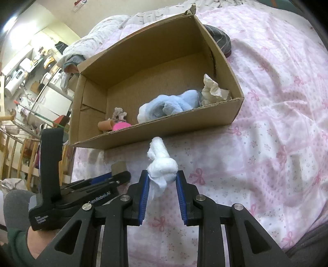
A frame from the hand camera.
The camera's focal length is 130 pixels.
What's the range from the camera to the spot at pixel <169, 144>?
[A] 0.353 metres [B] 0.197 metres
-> [B]
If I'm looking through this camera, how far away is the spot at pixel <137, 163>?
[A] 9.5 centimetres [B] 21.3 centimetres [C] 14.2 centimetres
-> [B]
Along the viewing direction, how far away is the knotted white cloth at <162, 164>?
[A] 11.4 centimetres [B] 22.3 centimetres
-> [A]
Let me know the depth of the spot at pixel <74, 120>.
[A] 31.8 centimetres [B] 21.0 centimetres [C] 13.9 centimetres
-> [B]
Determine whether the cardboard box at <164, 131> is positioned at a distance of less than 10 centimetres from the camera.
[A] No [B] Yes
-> [A]
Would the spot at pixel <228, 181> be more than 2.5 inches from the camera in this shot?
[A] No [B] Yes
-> [B]
